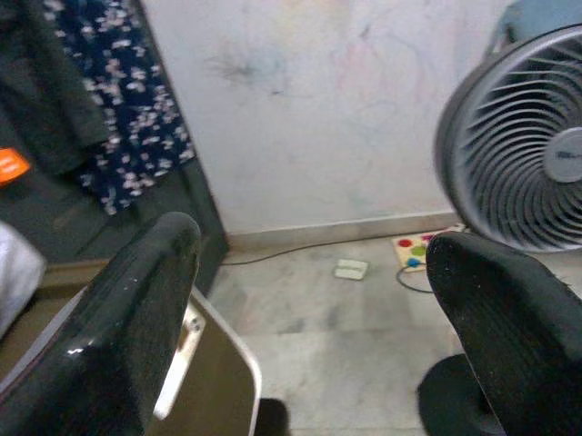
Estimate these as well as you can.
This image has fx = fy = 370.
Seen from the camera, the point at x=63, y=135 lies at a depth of 724 mm.
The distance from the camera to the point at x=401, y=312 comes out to 1073 mm.
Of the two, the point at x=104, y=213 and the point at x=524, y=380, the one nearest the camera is the point at x=524, y=380.
